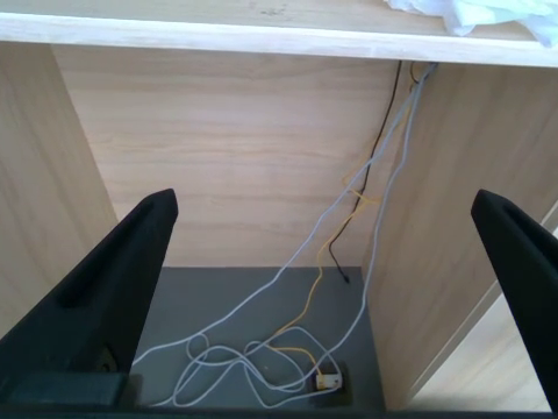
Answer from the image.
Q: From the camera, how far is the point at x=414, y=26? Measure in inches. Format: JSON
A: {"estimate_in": 10.1}
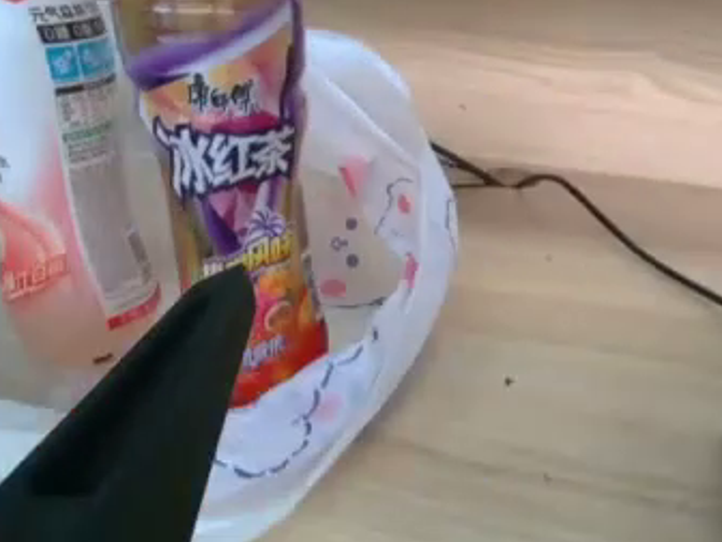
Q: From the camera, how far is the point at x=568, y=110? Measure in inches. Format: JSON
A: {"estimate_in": 23.1}
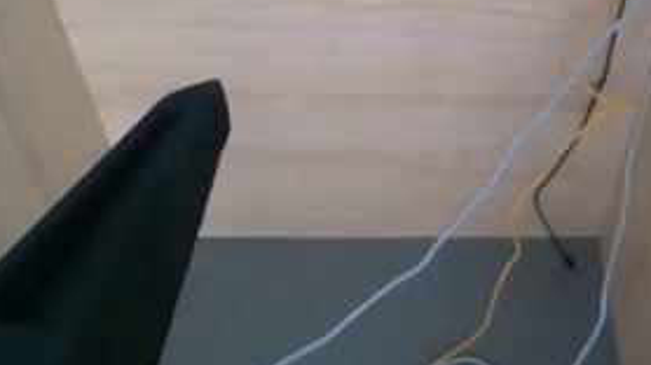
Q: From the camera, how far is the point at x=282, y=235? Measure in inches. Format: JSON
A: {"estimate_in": 51.0}
